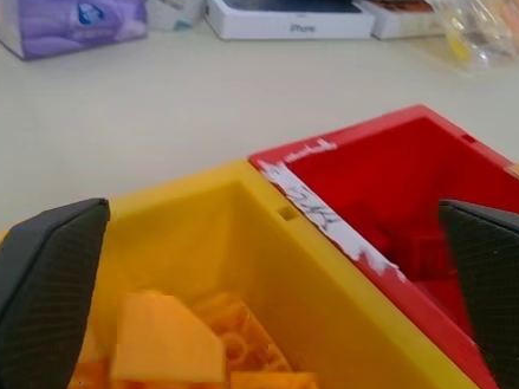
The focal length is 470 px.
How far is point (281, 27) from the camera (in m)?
0.479
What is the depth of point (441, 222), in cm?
10.1
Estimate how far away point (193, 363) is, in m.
0.133
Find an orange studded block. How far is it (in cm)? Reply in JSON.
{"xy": [250, 348], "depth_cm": 18.3}
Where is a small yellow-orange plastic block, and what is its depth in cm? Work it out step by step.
Pixel: (168, 363)
Endpoints: (114, 358), (224, 362)
Size in pixels = √((224 − 114)² + (362 − 358)²) = 110 px
Actual size ≈ 3.1 cm
Depth = focal length × actual size / size in pixels = 470 × 3.1 / 110 = 13.2 cm
